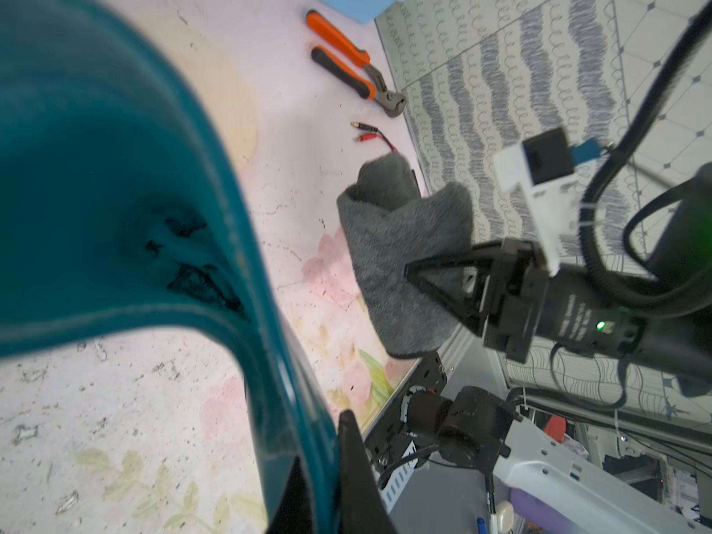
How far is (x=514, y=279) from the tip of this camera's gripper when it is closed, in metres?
0.173

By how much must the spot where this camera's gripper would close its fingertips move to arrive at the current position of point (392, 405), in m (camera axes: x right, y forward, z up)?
(0.062, 0.373, -0.149)

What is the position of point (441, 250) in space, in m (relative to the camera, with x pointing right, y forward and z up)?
(0.069, 0.255, 0.013)

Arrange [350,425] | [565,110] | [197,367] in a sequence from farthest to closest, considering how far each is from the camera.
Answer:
[565,110] → [197,367] → [350,425]

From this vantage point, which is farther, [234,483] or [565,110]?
[565,110]

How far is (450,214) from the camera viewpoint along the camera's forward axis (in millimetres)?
249

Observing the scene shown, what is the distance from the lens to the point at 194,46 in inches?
11.19

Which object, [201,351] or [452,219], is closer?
[452,219]

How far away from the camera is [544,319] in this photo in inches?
8.69

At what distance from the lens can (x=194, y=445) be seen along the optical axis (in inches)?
11.05

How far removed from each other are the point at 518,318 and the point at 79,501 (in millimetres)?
355

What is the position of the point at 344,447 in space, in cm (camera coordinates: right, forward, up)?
(-0.3, 7.8, -4.3)

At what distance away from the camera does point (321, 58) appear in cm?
38.1

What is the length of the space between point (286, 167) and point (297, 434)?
0.332m

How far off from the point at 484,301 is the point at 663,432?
0.612m

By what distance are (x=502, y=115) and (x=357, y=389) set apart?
0.457 m

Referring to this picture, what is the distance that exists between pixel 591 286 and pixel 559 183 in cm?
6.8

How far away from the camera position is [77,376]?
0.221m

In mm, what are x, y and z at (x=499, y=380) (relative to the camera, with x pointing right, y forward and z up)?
(324, 726, -243)

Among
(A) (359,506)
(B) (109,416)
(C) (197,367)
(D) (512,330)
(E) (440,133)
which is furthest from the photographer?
(E) (440,133)

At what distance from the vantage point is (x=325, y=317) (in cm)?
39.0

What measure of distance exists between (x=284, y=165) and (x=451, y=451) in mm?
399

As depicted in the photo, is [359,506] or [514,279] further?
[514,279]

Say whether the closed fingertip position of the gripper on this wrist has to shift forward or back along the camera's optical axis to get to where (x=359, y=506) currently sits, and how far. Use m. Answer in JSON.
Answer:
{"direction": "back", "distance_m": 0.033}

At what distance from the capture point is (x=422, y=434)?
1.508ft

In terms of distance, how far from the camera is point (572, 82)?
0.427m

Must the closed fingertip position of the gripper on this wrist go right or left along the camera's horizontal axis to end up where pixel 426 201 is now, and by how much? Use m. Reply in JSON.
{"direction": "right", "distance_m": 0.065}
